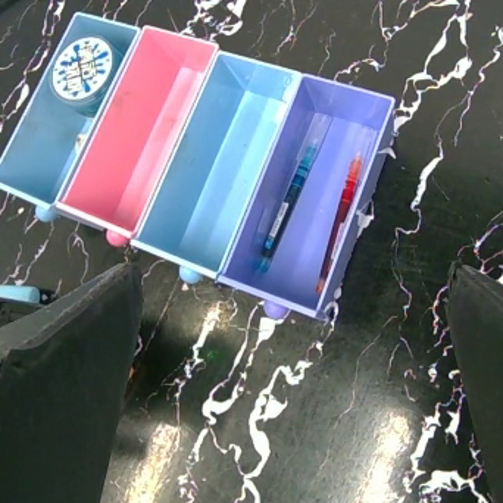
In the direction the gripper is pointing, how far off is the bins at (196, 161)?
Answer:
It's 25.4 cm.
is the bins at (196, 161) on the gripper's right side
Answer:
no
